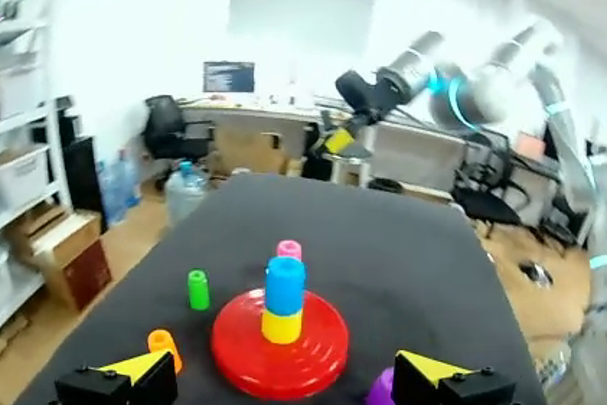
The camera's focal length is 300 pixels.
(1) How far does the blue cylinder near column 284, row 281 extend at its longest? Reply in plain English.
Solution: I'd put the blue cylinder near column 284, row 281 at 6.5cm.
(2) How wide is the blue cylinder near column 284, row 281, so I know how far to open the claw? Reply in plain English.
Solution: 3.9cm
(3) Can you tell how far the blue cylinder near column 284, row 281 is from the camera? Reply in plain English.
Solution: Roughly 30.7cm from the viewpoint.
